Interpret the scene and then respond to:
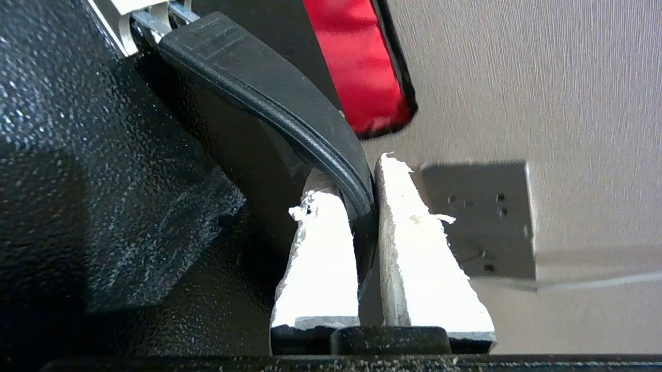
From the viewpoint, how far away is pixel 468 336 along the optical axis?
6.5 centimetres
